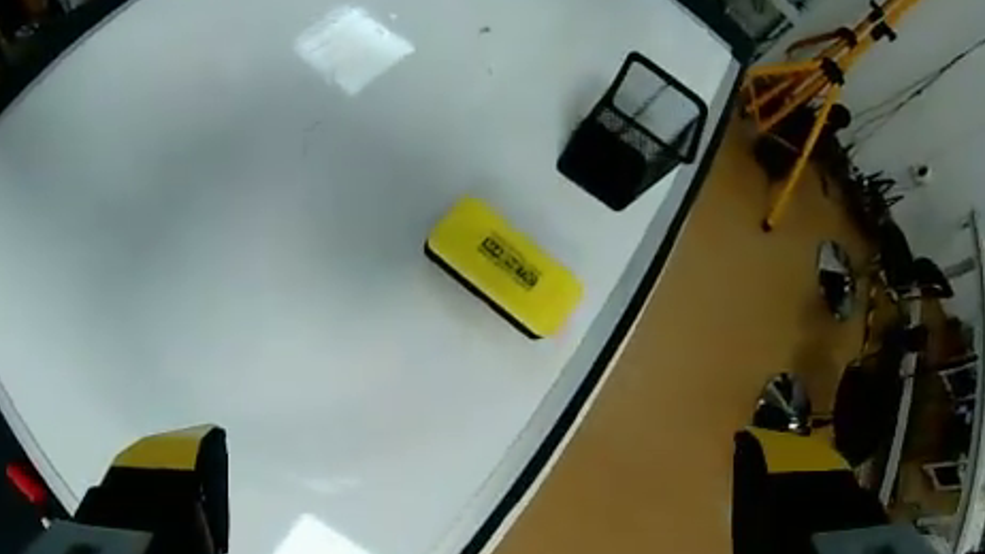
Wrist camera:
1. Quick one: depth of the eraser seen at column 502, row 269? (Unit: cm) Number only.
30.6
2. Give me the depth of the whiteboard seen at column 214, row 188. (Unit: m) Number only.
0.296
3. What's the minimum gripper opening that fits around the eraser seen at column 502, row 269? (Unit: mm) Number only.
53
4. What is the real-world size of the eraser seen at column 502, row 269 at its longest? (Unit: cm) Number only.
11.2
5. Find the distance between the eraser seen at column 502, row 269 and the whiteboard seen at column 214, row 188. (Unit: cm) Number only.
22.4
